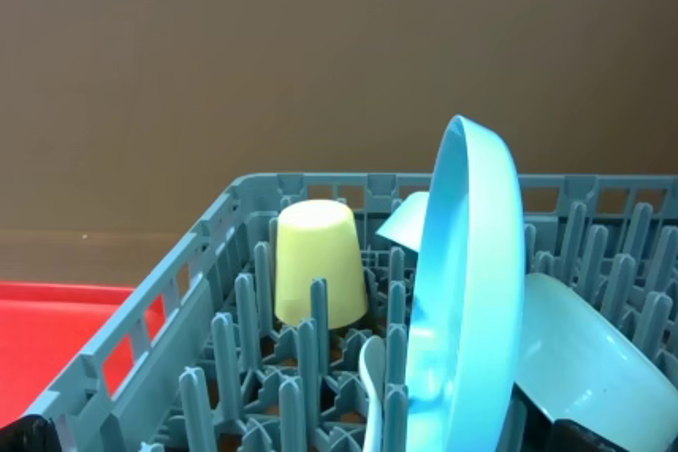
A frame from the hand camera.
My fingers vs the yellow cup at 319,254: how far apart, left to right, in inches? 0.5 inches right
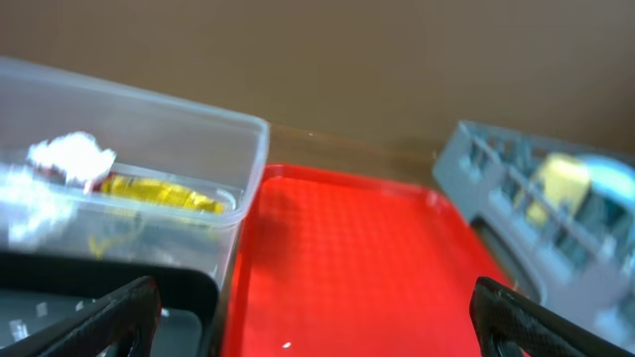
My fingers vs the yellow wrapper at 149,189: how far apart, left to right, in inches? 6.2 inches left
